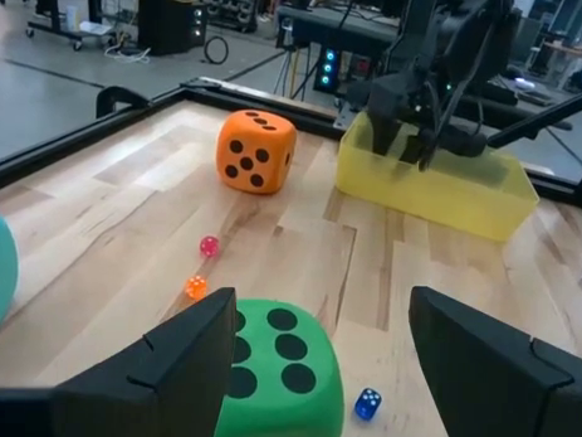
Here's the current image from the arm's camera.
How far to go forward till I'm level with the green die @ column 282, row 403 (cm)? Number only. 4.8
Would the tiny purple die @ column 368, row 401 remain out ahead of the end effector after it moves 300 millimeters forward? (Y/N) N
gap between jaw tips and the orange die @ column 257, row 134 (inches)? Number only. 15.2
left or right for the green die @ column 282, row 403 left
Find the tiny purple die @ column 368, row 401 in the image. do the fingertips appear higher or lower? higher
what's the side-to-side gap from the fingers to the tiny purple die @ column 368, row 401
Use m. 0.042 right
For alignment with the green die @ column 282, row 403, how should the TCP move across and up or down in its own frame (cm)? 1.4 left; 8.0 down
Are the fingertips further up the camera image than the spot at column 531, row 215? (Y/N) N
